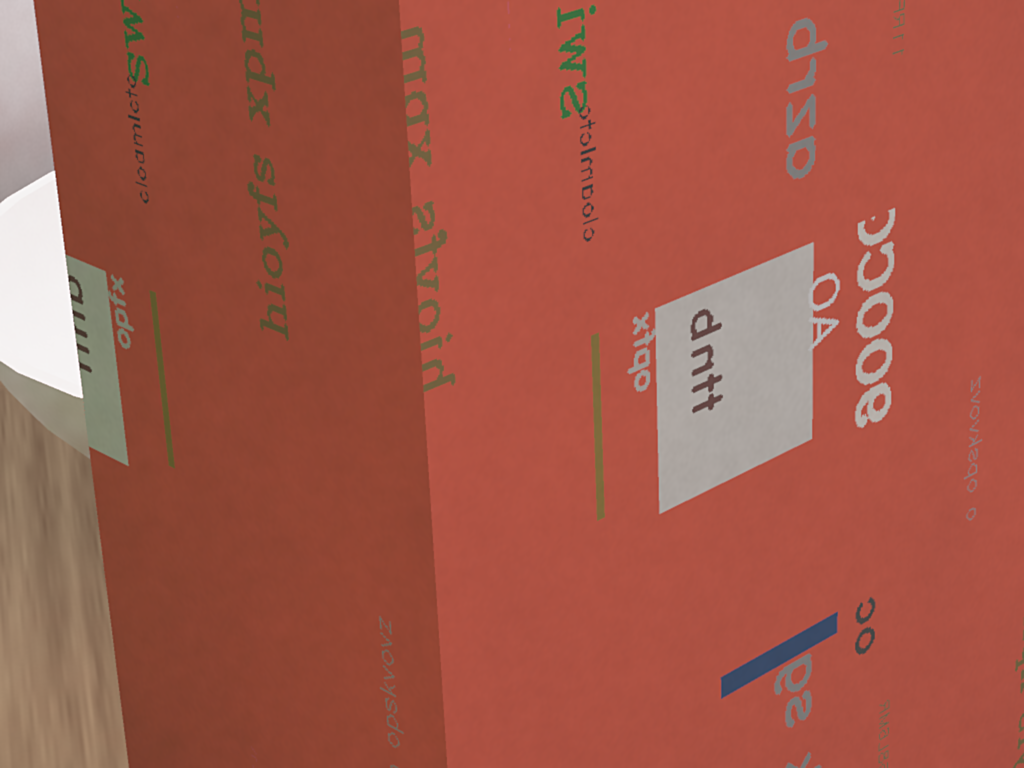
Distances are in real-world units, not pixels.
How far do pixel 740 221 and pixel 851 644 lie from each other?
0.057 meters

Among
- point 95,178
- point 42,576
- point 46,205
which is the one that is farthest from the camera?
point 46,205

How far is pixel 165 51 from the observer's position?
0.759ft

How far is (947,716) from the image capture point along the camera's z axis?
0.293m

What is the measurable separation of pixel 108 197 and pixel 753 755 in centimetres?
9.0

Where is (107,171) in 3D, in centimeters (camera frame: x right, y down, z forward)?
(-4.0, -2.1, 24.5)

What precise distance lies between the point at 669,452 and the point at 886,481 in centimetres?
3.7

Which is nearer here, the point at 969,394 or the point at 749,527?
the point at 749,527

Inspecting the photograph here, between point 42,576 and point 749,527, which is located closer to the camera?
point 749,527

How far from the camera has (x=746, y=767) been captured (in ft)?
0.878

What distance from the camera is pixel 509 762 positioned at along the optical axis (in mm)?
240

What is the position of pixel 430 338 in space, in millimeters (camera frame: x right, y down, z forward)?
(-7, -4, 217)

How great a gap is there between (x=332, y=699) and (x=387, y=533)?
0.080 ft

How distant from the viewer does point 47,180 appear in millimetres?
506

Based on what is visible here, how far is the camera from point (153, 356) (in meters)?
0.250

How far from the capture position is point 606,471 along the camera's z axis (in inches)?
9.38

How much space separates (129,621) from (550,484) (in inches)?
2.40

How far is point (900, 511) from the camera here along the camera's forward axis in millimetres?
274

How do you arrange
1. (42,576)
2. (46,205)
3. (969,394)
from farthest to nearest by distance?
(46,205)
(42,576)
(969,394)

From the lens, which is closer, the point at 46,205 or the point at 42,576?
the point at 42,576

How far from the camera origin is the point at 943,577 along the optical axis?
0.932ft

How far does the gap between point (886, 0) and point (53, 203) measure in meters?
0.287

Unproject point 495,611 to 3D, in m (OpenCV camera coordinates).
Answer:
(-0.002, 0.021, 0.233)
